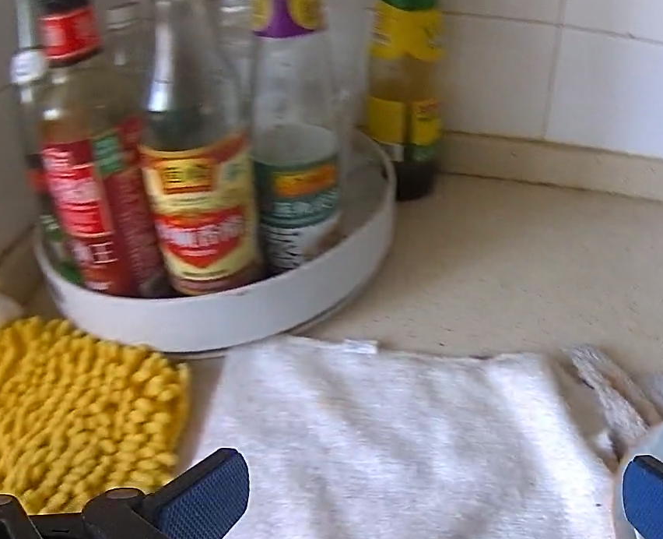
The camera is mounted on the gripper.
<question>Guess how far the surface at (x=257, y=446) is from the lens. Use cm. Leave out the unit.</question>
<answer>32.1</answer>
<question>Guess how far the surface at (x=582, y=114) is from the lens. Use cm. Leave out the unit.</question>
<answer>52.3</answer>
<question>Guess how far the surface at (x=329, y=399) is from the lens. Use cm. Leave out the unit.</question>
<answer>34.6</answer>
